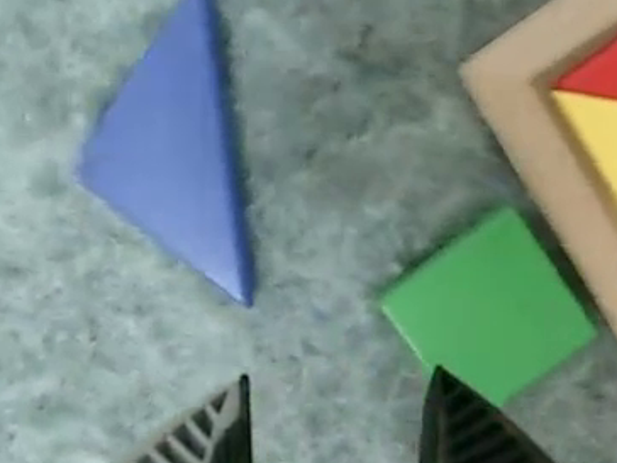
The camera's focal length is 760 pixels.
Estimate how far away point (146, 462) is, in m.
0.10
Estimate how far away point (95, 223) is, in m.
0.17
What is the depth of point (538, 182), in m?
0.16
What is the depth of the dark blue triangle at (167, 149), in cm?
15.6
